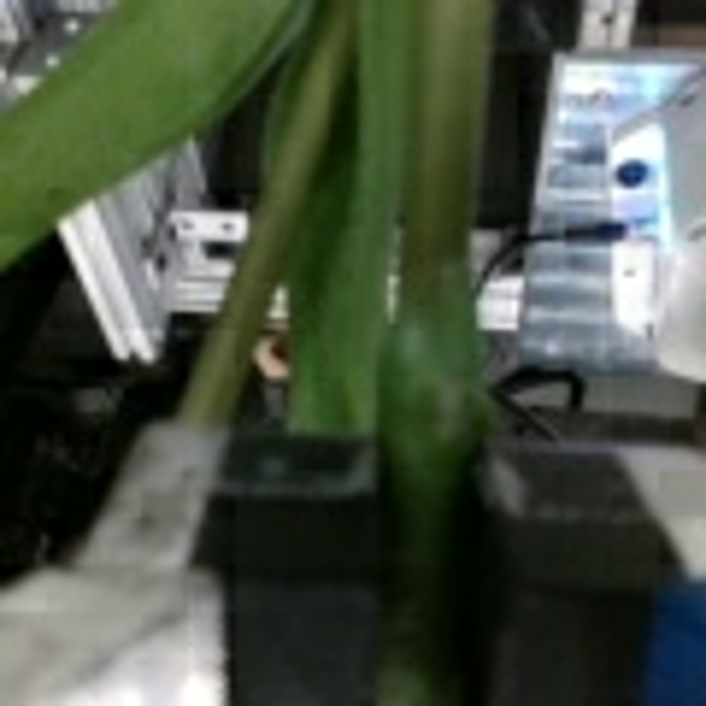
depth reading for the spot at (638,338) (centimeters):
58.8
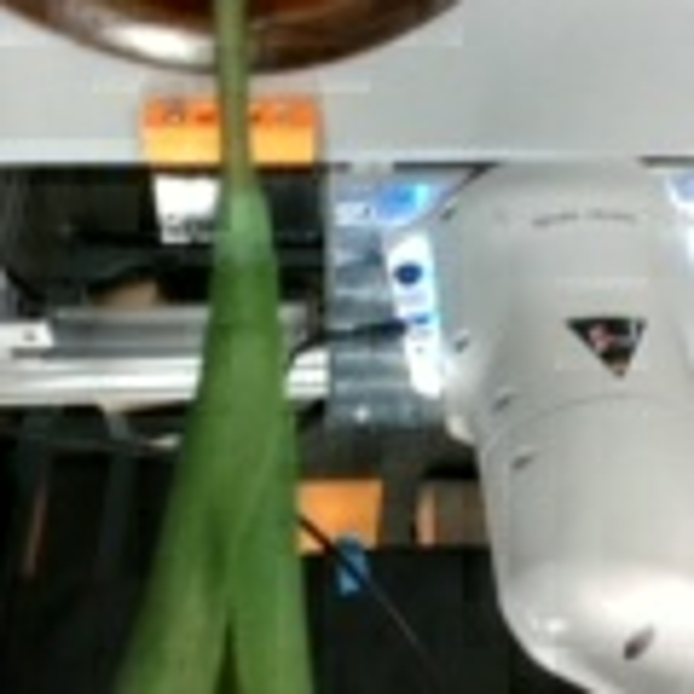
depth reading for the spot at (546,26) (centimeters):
28.2
